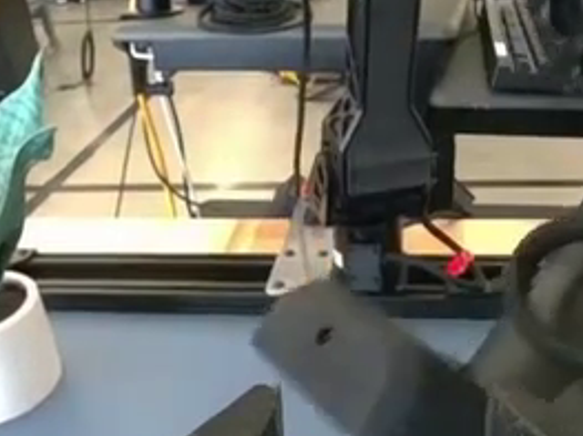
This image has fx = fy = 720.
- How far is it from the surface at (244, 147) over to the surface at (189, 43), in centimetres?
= 223.7
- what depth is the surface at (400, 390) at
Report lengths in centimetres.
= 17.2
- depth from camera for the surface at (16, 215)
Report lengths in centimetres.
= 48.4
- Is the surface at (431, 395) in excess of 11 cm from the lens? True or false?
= True.
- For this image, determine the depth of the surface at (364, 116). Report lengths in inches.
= 19.5
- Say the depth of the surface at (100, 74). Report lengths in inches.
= 182.5
